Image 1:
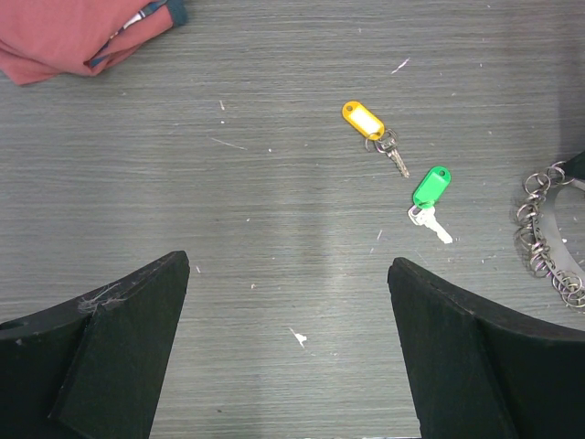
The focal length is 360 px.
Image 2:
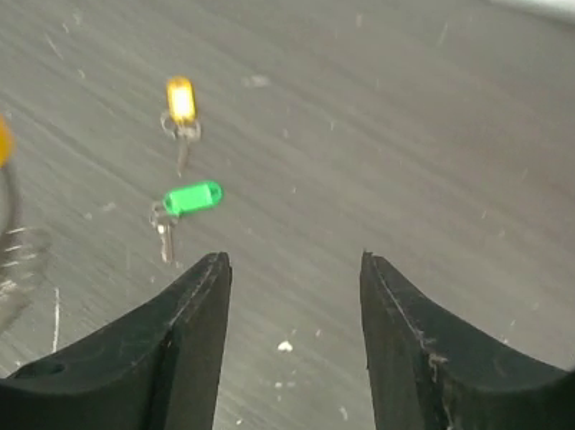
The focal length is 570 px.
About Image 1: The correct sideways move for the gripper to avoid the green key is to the left.
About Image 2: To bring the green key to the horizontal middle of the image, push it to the right.
